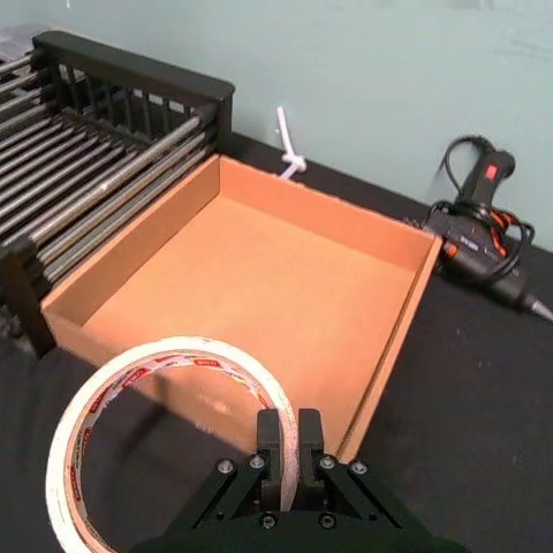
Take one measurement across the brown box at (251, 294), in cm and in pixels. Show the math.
Real size ≈ 20.0 cm
Opposite edges: (111, 240), (398, 351)
Size in the image = √((398 - 111)² + (351 - 240)²) = 308 px
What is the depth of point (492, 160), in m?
0.359
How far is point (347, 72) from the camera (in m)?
0.399
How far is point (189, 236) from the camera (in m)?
0.373
